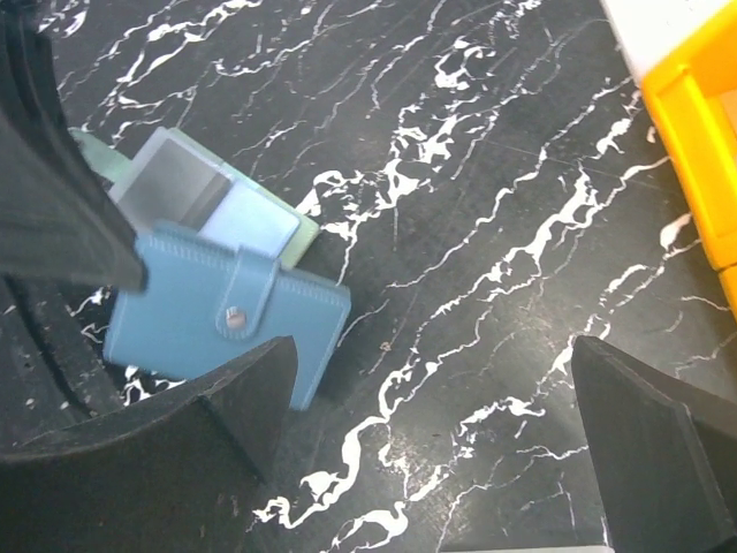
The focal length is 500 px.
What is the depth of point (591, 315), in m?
0.295
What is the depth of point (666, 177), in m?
0.305
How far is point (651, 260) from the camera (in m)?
0.296
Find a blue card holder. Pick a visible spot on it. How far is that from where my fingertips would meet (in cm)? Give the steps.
Where the fingertips would meet: at (433, 345), depth ~ 14.9 cm
Blue card holder: at (223, 300), depth ~ 23.9 cm
Ahead = object depth - fingertip depth = 23.9 - 14.9 = 9.0 cm
Right of the fingertips ~ -10.2 cm
Down from the fingertips ~ -1.0 cm
Straight-line distance = sqrt(ahead**2 + right**2 + down**2) = sqrt(9.0**2 + (-10.2)**2 + (-1.0)**2) = 13.6 cm
